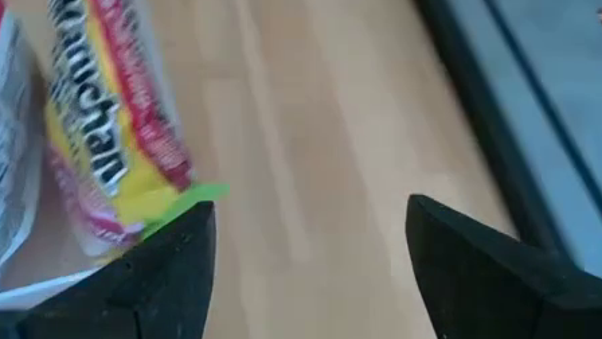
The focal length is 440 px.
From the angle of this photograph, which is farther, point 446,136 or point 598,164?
point 598,164

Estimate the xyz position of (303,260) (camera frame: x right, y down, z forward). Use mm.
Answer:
(1, 53, 259)

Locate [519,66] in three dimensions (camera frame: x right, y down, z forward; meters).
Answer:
(0.699, -0.333, 1.455)

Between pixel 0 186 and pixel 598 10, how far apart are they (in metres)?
2.117

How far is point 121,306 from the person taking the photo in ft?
0.191

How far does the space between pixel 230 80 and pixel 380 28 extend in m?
0.141

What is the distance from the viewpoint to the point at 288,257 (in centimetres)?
25.6

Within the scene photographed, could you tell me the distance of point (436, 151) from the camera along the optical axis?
325 mm

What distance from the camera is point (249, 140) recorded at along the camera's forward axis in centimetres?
27.8

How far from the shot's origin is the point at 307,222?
26.9 centimetres

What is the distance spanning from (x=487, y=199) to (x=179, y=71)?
0.232 meters

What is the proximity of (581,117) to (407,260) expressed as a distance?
145.0 centimetres

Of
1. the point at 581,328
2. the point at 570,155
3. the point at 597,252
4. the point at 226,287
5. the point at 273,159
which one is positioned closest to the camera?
the point at 581,328

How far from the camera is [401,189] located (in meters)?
0.302

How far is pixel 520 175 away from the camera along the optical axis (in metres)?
0.328

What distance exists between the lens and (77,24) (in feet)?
0.495

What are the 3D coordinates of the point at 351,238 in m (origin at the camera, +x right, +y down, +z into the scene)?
(0.030, 0.042, 0.275)

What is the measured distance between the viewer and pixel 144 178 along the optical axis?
0.446ft

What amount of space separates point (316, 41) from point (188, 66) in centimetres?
10.2

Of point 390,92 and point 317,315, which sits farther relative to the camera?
point 390,92

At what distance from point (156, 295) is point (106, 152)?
0.286 ft

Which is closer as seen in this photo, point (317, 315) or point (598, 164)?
point (317, 315)

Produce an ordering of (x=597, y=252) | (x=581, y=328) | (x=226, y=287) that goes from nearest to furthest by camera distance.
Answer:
(x=581, y=328) < (x=226, y=287) < (x=597, y=252)
